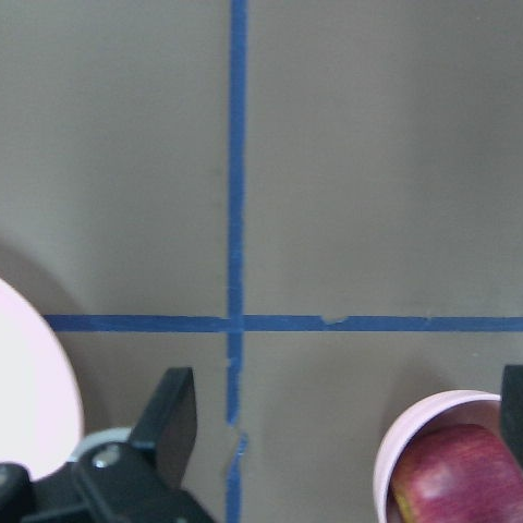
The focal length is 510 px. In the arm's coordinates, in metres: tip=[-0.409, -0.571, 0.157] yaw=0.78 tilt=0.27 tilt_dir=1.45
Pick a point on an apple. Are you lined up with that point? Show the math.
Apple: pixel (457, 474)
Where the gripper would land: (280, 313)
Error right in the image: about 0.092 m
Error up in the image: about -0.088 m
Image right, in the arm's axes = (cos(yaw), sin(yaw)) = (cos(0.78), sin(0.78)) = (0.711, 0.703)
Image up, in the arm's axes = (-sin(yaw), cos(yaw)) = (-0.703, 0.711)
Move = error right * image right + error up * image up = 0.092 * (0.711, 0.703) + (-0.088) * (-0.703, 0.711) = (0.127, 0.002) m
New position = tip + move = (-0.409, -0.571) + (0.127, 0.002) = (-0.282, -0.569) m
Length of the move = sqrt(0.127^2 + 0.002^2) = 0.127 m
Lined up (within 0.02 m)? 0.127 >= 0.02, so no
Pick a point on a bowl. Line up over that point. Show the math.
Bowl: pixel (451, 408)
Where the gripper would land: (280, 313)
Error right in the image: about 0.104 m
Error up in the image: about -0.060 m
Image right, in the arm's axes = (cos(yaw), sin(yaw)) = (cos(0.78), sin(0.78)) = (0.711, 0.703)
Image up, in the arm's axes = (-sin(yaw), cos(yaw)) = (-0.703, 0.711)
Move = error right * image right + error up * image up = 0.104 * (0.711, 0.703) + (-0.060) * (-0.703, 0.711) = (0.116, 0.030) m
New position = tip + move = (-0.409, -0.571) + (0.116, 0.030) = (-0.293, -0.541) m
Length of the move = sqrt(0.116^2 + 0.030^2) = 0.120 m
Lined up before moving (within 0.02 m)? 0.120 >= 0.02, so no
